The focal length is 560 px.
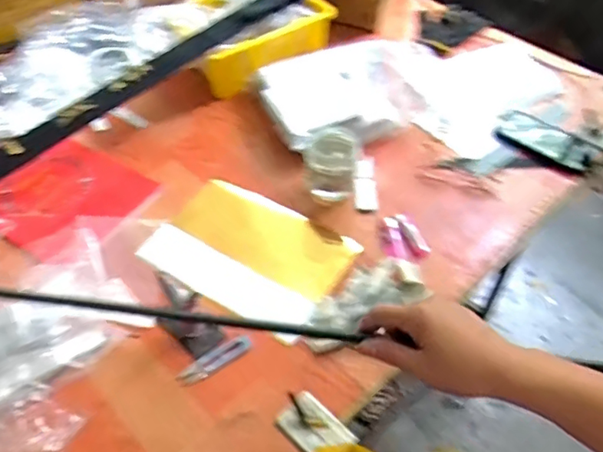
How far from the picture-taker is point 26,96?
38.99 inches

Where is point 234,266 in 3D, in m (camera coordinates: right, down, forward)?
(-0.098, 0.060, 0.817)

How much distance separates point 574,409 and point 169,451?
448 mm

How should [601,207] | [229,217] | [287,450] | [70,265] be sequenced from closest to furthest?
1. [287,450]
2. [70,265]
3. [229,217]
4. [601,207]

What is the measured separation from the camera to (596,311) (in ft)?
4.74

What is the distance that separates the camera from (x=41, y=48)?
3.278ft

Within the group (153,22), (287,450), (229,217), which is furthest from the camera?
(153,22)

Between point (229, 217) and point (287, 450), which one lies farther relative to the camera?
point (229, 217)

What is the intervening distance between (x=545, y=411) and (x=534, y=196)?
0.54m

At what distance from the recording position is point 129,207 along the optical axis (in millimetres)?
864

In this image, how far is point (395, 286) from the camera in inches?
30.44

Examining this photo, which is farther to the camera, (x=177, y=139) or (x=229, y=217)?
(x=177, y=139)

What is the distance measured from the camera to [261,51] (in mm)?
1059

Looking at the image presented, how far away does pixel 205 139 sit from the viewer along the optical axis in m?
1.01

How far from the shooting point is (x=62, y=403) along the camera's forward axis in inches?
26.10

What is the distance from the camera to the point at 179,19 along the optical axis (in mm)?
1028

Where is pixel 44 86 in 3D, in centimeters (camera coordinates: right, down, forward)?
(-46.2, -25.1, 100.6)

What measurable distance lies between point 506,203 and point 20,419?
73.9cm

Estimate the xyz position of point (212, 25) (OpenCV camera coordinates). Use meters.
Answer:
(-0.163, -0.366, 1.023)

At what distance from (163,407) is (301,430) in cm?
17.0

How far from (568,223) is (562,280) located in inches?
6.11

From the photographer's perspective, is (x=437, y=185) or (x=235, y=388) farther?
(x=437, y=185)

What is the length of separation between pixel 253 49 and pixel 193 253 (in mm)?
436
